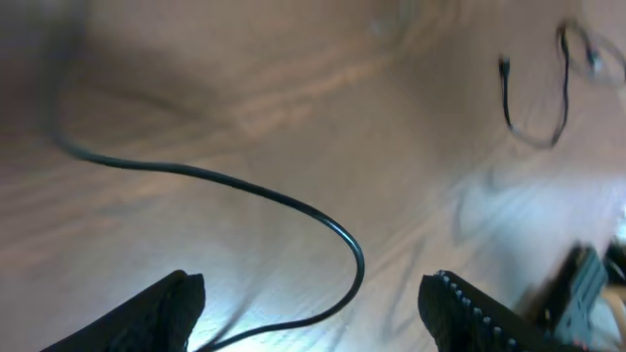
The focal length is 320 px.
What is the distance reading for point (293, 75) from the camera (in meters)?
0.301

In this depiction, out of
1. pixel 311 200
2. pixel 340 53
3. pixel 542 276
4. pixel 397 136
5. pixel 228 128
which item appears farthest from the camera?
pixel 542 276

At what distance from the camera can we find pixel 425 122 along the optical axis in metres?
0.375

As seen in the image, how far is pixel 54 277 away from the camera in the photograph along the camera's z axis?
203mm

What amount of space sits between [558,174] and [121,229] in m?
0.589

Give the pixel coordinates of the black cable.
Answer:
(293,201)

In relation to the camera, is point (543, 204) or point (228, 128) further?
point (543, 204)

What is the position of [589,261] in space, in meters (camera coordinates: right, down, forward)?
(0.416, 0.128, 0.478)

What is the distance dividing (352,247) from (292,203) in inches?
2.95

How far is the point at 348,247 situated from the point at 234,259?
10.8cm

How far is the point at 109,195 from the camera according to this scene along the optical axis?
222 mm

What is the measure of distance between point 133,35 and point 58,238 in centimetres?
15.4

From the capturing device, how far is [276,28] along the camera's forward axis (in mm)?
299

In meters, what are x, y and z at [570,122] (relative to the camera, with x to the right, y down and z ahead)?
(0.437, -0.091, 0.539)

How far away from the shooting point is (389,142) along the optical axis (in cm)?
34.6

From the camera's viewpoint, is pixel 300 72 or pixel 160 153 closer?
pixel 160 153

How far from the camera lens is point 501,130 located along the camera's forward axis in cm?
44.3

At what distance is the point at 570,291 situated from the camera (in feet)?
1.428
